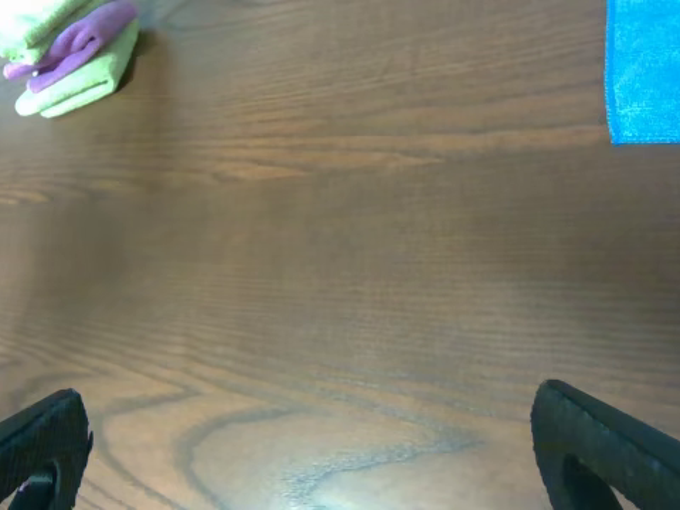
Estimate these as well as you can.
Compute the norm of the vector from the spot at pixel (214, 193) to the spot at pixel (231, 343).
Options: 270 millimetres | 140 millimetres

140 millimetres

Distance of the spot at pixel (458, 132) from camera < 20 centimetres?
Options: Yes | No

No

